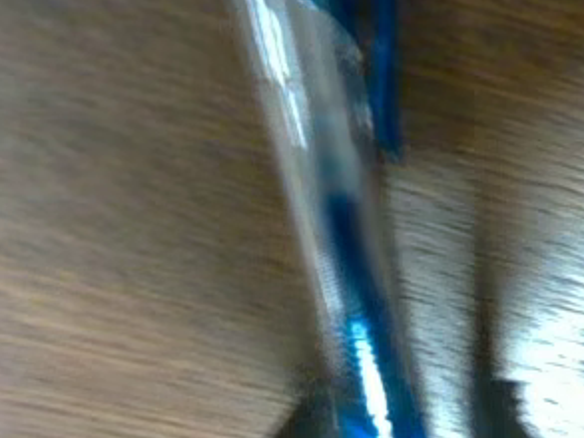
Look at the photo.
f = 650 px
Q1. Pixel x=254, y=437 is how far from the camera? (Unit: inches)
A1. about 4.2 in

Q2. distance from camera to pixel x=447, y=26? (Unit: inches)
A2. about 2.8 in

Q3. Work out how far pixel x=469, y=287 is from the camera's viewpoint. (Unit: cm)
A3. about 8.6 cm

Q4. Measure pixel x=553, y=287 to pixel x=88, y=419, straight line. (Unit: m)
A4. about 0.075 m

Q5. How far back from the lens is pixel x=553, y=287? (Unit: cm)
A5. about 8.4 cm

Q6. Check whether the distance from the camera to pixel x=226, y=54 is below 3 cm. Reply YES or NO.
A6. NO

